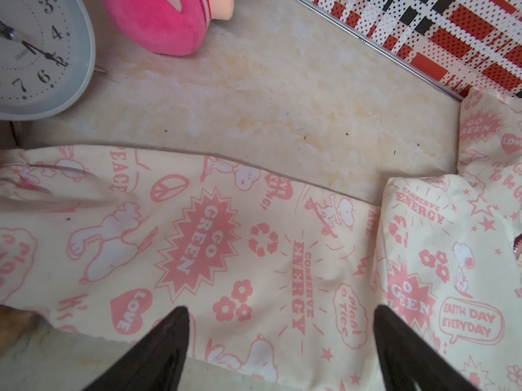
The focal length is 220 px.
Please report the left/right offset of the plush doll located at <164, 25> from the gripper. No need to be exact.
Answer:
Left by 104 mm.
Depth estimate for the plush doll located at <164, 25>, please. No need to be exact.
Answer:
198 mm.
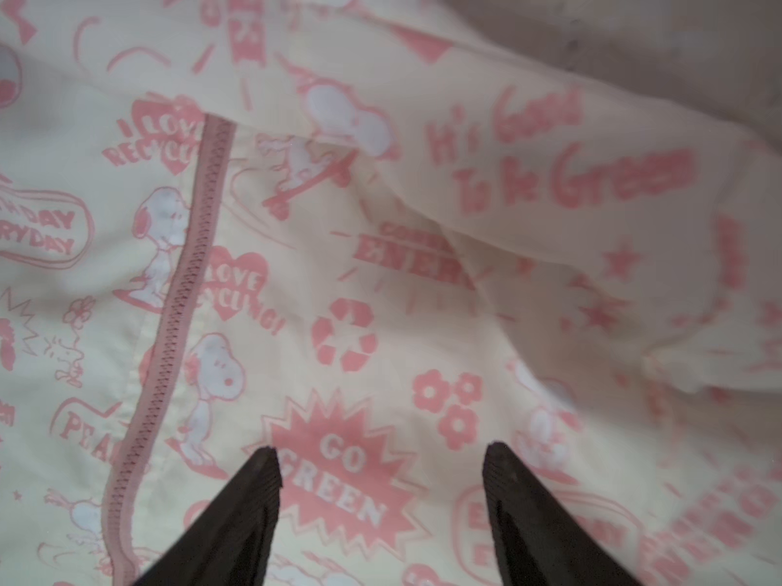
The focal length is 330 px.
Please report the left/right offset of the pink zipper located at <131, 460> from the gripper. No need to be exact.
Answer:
Left by 116 mm.
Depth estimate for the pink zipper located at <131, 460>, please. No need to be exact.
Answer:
153 mm.
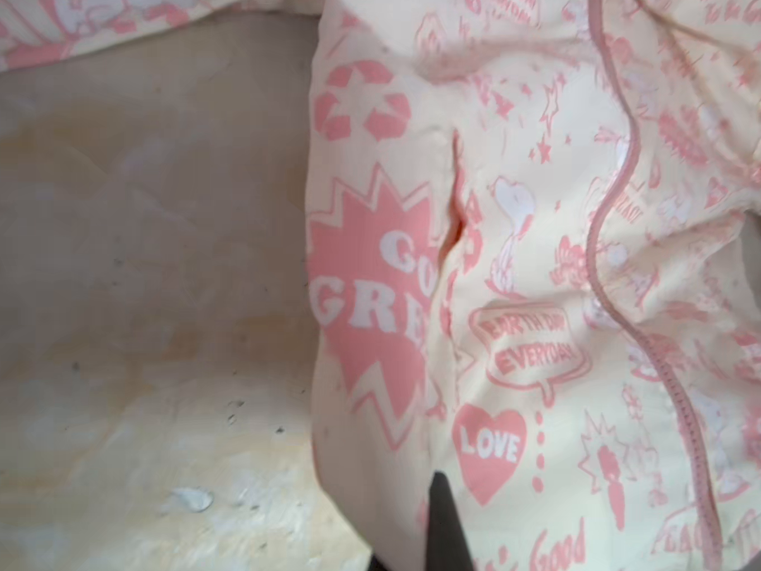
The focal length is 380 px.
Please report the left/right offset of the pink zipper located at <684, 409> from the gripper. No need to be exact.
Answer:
Right by 150 mm.
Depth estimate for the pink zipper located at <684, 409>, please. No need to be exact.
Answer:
211 mm.
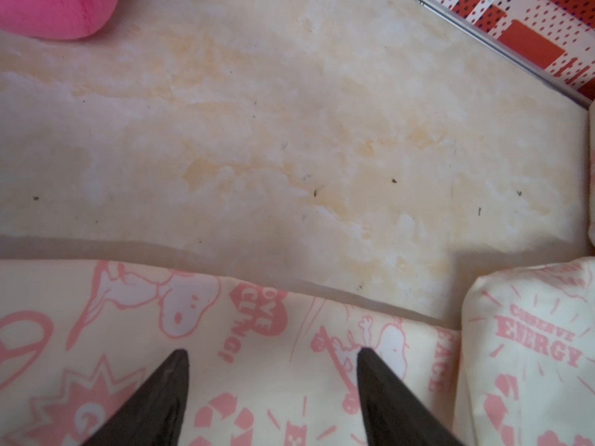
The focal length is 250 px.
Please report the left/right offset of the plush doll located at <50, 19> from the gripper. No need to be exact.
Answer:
Left by 106 mm.
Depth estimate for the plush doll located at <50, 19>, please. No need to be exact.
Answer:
120 mm.
